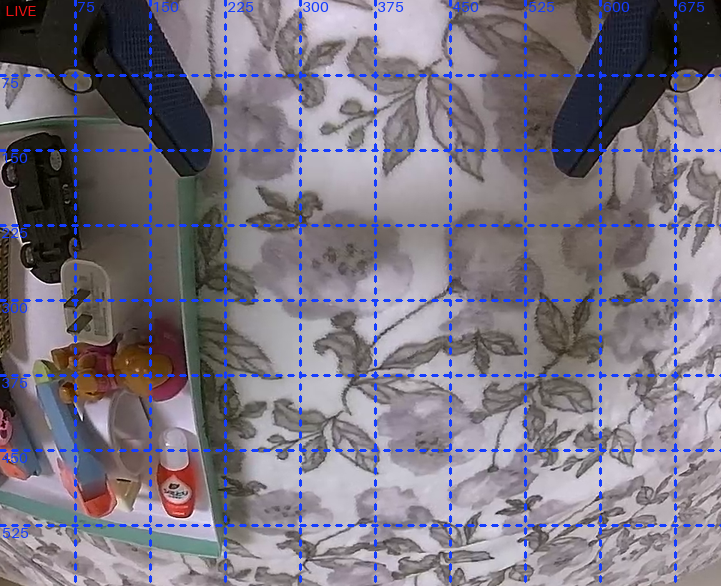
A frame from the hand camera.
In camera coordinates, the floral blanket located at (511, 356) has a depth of 251 millimeters.
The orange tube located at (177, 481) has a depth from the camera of 252 millimeters.
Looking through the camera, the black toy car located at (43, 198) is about 168 millimeters away.
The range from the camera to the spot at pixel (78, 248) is 188 millimeters.
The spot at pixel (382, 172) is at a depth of 203 millimeters.
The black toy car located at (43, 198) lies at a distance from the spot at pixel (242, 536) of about 285 millimeters.
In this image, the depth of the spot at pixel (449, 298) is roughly 233 millimeters.
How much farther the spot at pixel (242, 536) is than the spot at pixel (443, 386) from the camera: 52 millimeters.
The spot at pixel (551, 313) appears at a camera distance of 241 millimeters.
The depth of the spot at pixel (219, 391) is 249 millimeters.
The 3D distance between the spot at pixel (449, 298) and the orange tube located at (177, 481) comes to 208 millimeters.
